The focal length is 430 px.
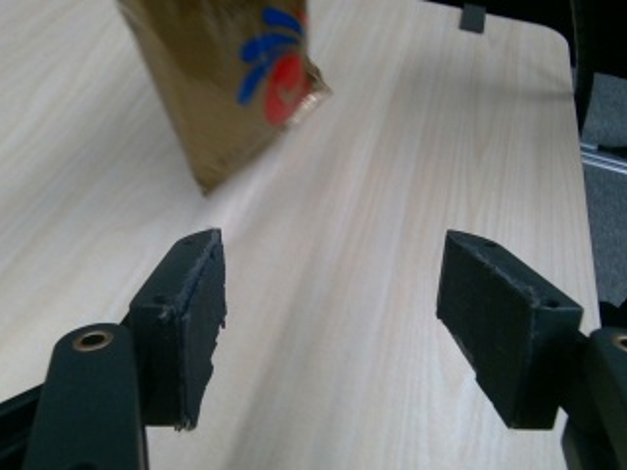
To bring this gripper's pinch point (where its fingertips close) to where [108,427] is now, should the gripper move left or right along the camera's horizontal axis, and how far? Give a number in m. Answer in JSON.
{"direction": "left", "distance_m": 0.029}

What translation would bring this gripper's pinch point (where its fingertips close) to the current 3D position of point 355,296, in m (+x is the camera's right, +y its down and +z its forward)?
(0.016, 0.023, 0.099)

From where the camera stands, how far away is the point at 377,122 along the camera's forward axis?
29.3 centimetres

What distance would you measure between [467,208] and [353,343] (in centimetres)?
11.3

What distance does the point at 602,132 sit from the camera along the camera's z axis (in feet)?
4.434

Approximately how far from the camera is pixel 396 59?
1.121ft

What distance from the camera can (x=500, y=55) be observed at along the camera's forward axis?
358mm

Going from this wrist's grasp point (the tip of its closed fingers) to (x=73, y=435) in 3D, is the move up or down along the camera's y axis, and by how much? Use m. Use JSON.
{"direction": "down", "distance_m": 0.016}

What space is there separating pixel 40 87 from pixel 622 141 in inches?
61.22

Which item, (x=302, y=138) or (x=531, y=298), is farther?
(x=302, y=138)

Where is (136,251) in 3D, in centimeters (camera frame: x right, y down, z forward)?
(-9.2, 0.9, 21.7)

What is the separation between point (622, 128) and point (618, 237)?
0.473 metres

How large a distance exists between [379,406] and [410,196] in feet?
0.406

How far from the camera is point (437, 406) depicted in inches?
7.32

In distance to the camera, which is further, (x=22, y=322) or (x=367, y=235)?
(x=367, y=235)

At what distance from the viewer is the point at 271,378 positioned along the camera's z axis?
0.186 metres

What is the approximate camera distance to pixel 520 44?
0.372 m

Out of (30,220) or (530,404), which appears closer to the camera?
(530,404)

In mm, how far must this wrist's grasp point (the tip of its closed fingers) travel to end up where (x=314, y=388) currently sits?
93

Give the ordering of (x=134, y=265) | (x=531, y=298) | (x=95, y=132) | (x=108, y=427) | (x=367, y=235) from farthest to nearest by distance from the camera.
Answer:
(x=95, y=132), (x=367, y=235), (x=134, y=265), (x=531, y=298), (x=108, y=427)

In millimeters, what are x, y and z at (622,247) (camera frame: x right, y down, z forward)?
(775, 32, 1094)

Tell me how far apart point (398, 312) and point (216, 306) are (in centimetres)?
13.7

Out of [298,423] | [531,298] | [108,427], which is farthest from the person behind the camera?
[298,423]

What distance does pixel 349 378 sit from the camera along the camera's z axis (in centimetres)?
18.9

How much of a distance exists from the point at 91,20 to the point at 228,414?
334mm

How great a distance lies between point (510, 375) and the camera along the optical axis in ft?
0.253

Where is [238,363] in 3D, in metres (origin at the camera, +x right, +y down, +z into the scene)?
(-0.034, 0.057, 0.188)
